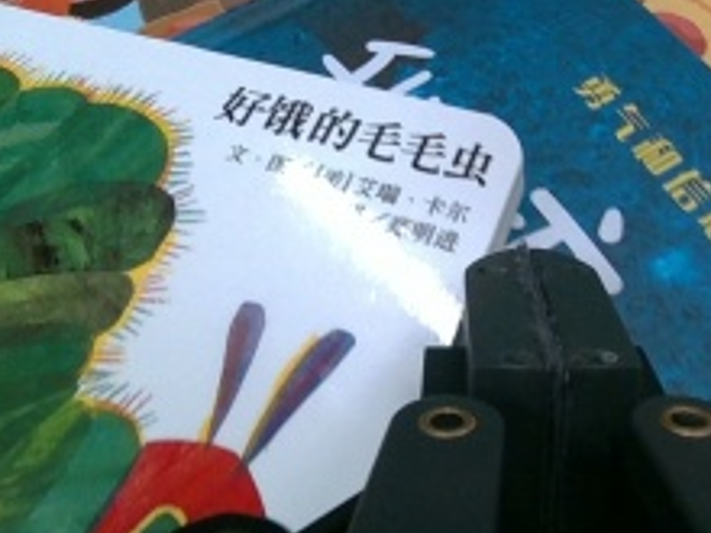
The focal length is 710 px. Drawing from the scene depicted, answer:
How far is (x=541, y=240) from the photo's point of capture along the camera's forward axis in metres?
0.120

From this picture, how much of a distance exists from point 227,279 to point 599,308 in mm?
62

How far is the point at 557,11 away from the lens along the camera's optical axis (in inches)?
5.67

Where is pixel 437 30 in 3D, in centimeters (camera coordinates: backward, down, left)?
(-14.9, -5.0, -1.8)

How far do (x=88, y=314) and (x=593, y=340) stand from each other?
8.1 cm

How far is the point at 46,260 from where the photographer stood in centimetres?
12.5

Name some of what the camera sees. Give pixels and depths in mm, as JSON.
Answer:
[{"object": "white caterpillar picture book", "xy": [27, 205], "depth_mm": 132}]

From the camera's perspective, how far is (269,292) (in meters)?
0.116

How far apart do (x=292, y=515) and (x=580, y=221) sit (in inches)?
2.72

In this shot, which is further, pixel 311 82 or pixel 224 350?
pixel 311 82

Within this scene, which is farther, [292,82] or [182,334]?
[292,82]

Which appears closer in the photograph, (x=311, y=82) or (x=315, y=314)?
(x=315, y=314)

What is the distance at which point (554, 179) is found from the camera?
0.409 feet

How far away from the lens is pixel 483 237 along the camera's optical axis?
10.3cm

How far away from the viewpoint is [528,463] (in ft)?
0.238

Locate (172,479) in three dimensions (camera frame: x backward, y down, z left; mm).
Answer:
(-105, 30, 25)

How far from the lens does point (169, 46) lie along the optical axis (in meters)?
0.145
